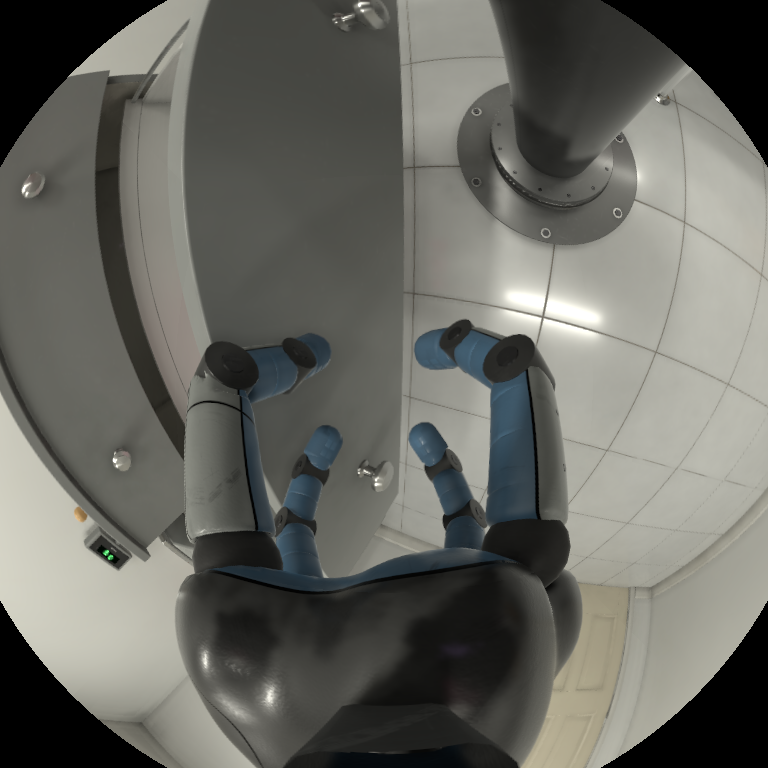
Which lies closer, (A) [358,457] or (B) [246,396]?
(B) [246,396]

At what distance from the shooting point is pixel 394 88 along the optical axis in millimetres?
130

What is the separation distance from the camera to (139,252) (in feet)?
0.830

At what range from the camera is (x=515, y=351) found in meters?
0.067

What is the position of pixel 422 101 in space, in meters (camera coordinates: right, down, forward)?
(0.111, -0.811, 0.445)

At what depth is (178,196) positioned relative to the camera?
61 mm

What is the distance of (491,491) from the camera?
0.169 feet

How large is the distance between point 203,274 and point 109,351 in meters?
0.339

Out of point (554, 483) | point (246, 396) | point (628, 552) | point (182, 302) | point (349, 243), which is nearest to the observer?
point (554, 483)

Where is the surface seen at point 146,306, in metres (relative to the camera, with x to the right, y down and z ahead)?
(-0.386, -0.126, 0.297)

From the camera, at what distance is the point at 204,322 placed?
89 mm

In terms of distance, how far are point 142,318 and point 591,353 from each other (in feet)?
3.459

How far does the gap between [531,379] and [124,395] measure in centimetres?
46.2

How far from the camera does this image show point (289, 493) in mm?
124

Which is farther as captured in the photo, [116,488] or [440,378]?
[440,378]

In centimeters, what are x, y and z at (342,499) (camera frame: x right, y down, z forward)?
(-4.1, 11.5, 24.5)

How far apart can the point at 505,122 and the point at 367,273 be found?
0.568m

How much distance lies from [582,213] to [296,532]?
775 millimetres

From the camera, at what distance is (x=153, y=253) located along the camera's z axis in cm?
27.7

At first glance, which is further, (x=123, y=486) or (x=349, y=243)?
(x=123, y=486)

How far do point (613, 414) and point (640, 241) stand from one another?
54.9 centimetres

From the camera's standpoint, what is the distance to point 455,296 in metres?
0.746

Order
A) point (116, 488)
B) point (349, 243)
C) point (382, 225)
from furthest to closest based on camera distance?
point (116, 488)
point (382, 225)
point (349, 243)
